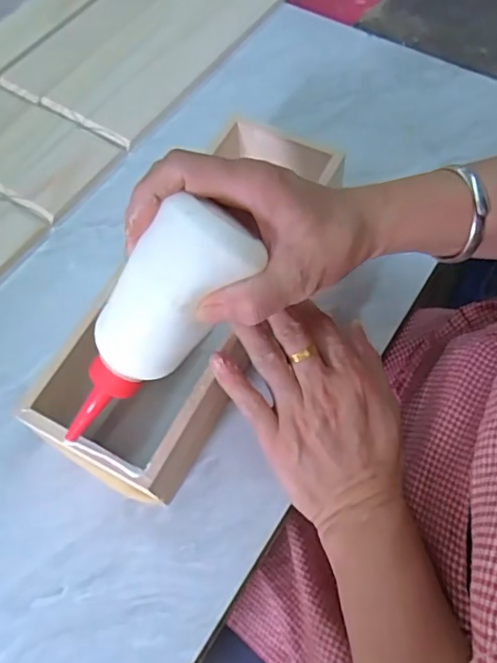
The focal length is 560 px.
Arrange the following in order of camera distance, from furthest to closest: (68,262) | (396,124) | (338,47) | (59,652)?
(338,47) → (396,124) → (68,262) → (59,652)

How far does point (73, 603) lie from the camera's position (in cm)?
35.5

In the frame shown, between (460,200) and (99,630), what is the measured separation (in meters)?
0.332

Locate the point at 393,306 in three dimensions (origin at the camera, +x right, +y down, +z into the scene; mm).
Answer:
(113, -21, 428)

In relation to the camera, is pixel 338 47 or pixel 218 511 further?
pixel 338 47

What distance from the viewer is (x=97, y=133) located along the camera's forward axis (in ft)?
1.704

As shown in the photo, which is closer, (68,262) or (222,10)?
(68,262)

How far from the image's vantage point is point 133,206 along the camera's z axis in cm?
27.7

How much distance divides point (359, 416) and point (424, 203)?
0.135 m

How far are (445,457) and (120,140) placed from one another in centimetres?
38.8

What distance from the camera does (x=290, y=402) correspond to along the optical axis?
346 millimetres

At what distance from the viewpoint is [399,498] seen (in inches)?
13.74

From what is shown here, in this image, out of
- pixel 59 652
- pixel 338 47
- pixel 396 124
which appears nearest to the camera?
pixel 59 652

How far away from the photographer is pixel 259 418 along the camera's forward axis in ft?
1.131

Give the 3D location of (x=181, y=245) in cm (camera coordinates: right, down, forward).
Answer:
(-3.2, -4.3, 27.1)

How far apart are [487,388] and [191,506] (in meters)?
0.215

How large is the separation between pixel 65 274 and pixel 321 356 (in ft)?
0.723

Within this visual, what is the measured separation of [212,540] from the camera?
36.6 cm

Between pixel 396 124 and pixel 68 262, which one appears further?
pixel 396 124

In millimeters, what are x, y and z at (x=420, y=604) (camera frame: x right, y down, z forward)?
(93, 145, 306)

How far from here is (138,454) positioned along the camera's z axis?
1.283 feet

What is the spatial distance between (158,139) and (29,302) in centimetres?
19.3

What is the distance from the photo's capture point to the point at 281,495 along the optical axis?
373mm
